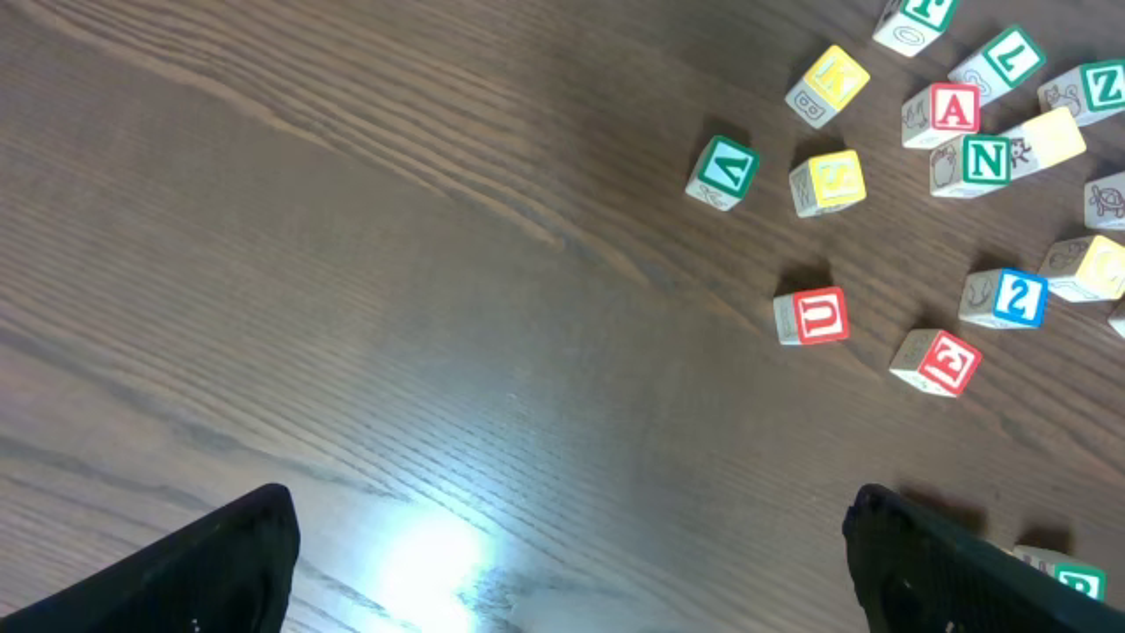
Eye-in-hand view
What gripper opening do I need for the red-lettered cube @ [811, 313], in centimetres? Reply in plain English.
The real width of the red-lettered cube @ [811, 313] is roughly 3.8 centimetres.
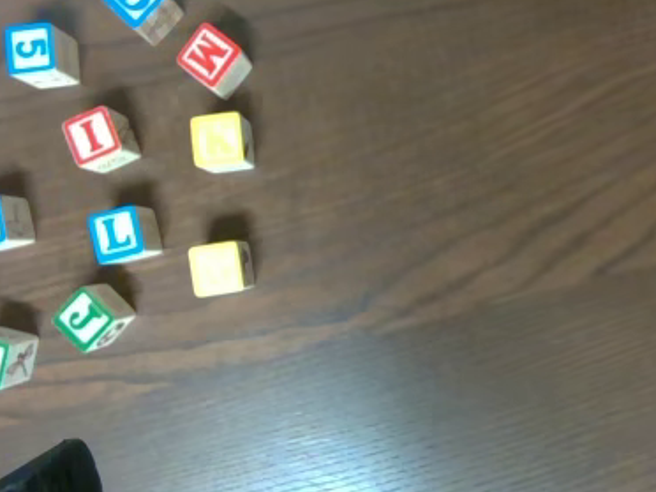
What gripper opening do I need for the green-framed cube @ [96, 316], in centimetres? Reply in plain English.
The real width of the green-framed cube @ [96, 316] is roughly 3.8 centimetres.
